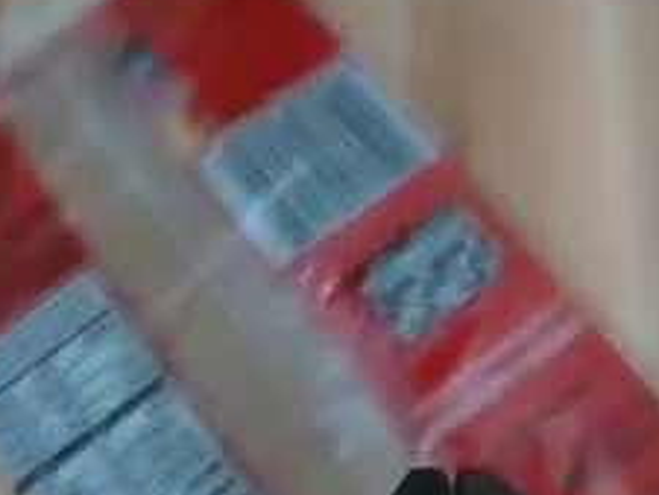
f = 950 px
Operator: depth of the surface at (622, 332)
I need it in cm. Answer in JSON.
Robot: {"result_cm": 18.2}
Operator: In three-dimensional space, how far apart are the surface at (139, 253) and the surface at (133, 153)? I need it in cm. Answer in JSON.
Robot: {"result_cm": 2.2}
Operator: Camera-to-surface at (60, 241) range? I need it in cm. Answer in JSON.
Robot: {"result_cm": 18.8}
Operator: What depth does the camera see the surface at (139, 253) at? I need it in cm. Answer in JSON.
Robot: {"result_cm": 18.6}
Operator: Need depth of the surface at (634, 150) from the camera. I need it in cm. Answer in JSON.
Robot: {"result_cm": 19.6}
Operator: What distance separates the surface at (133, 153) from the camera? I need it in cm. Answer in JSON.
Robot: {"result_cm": 19.5}
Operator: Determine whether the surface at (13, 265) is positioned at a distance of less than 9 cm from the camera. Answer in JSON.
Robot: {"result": false}
